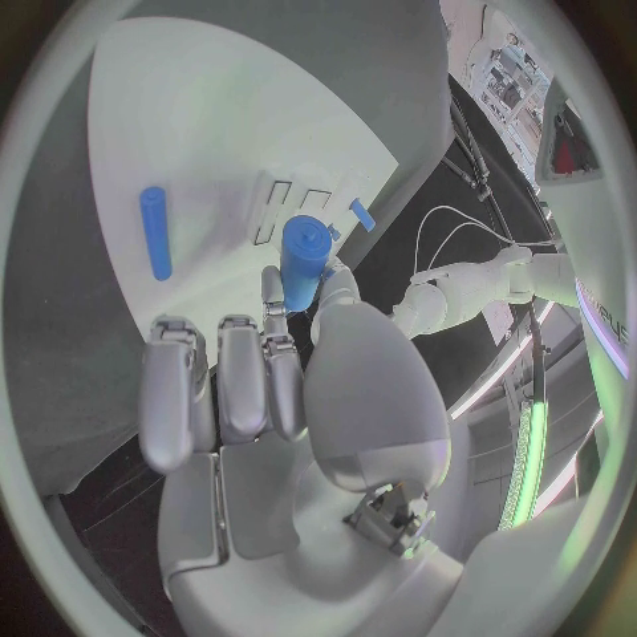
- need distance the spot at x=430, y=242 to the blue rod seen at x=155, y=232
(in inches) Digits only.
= 31.8
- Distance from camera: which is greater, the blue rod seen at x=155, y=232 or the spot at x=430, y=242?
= spot at x=430, y=242
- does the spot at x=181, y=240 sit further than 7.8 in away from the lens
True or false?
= false
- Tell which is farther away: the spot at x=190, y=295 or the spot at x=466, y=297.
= spot at x=466, y=297
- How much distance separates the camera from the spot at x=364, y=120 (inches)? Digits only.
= 5.1
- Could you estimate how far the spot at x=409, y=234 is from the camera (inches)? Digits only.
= 25.5
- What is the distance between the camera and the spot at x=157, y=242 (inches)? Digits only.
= 2.9
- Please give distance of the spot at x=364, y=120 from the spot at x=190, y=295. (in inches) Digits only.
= 8.4
